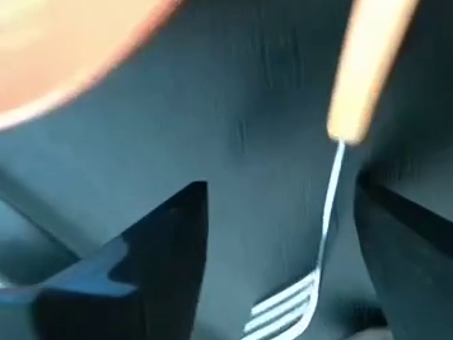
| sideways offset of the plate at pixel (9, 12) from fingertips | 7.4 cm left. |
